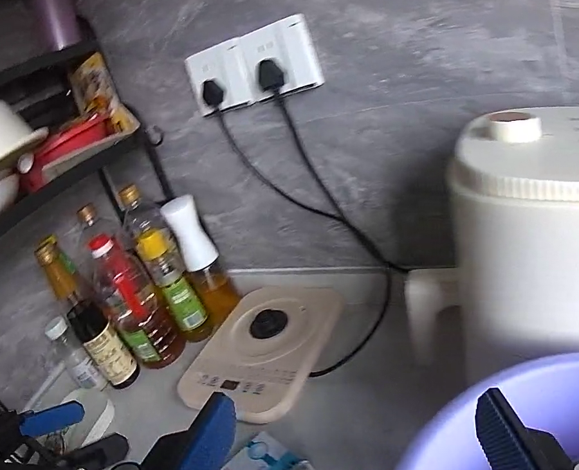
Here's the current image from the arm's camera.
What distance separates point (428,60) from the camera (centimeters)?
around 35.9 cm

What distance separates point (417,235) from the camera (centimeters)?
around 46.6 cm

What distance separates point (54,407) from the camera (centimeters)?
around 25.7 cm

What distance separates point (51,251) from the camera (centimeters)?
around 48.0 cm

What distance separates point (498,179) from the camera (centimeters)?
around 18.4 cm

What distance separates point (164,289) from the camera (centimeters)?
around 56.5 cm

